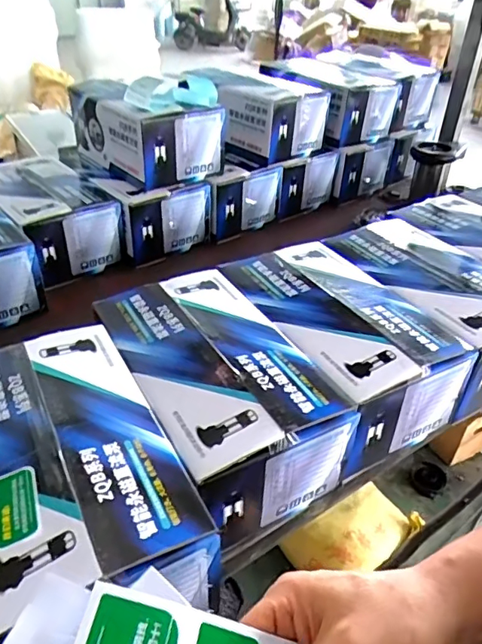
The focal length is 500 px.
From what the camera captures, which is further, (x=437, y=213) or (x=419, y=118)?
(x=419, y=118)

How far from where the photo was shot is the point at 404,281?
0.89m

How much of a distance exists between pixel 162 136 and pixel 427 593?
41.17 inches

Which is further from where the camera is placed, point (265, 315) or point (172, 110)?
point (172, 110)

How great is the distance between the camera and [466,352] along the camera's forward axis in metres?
0.75

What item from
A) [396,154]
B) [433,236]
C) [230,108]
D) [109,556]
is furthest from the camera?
[396,154]

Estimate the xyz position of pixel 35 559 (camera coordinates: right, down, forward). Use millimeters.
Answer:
(-189, 219, 463)

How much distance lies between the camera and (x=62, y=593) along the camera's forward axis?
0.839 ft

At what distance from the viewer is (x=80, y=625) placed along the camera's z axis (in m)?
0.25

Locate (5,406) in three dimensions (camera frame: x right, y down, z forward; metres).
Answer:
(-0.290, 0.103, 0.617)

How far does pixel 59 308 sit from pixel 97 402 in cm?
49.9

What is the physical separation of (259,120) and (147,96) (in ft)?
0.93

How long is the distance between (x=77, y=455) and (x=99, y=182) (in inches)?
33.52

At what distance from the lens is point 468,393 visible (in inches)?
32.05

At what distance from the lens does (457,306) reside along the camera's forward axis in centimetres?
82.5

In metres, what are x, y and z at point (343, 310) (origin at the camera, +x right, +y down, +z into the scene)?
(0.164, -0.019, 0.799)

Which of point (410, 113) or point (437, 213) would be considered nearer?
point (437, 213)

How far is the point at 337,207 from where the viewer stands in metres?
1.53

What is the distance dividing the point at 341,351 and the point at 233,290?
0.728ft

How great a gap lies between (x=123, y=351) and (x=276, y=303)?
257 mm

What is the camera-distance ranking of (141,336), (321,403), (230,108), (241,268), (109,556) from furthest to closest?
(230,108) → (241,268) → (141,336) → (321,403) → (109,556)

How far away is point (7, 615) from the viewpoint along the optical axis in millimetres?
425

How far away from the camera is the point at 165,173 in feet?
3.78
